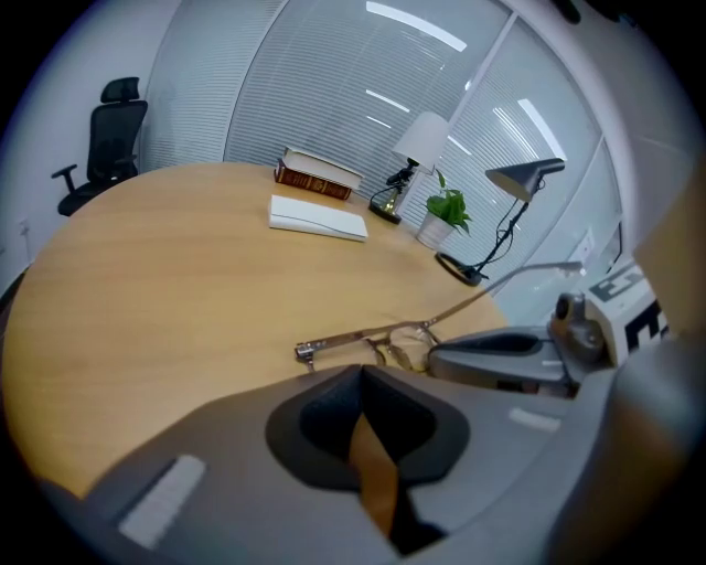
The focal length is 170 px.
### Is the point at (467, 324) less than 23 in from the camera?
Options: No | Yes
Yes

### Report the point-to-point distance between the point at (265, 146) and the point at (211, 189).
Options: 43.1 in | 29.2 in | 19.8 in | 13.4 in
29.2 in

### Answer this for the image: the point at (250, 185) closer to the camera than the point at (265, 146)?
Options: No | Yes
Yes

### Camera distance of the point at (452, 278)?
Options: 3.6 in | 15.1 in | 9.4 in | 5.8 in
15.1 in

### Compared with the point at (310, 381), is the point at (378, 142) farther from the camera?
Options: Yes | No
Yes

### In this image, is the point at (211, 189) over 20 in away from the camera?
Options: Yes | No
No

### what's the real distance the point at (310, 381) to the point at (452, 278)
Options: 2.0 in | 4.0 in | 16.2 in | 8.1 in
16.2 in

